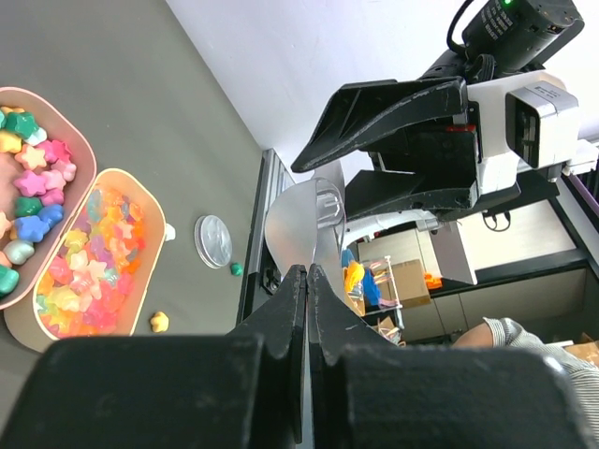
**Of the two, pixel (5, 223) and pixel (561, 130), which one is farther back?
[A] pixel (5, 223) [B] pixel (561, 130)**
A

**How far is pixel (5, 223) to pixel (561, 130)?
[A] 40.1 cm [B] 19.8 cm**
A

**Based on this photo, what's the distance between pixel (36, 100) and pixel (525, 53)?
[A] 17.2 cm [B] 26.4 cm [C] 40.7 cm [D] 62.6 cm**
C

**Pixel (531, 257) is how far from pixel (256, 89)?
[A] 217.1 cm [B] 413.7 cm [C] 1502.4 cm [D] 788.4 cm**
B

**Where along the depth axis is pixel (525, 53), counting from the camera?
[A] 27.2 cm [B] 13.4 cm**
A

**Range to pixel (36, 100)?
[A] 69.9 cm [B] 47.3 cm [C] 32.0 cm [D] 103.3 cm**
C

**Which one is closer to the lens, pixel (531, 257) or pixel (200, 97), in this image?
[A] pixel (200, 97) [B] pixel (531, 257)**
A

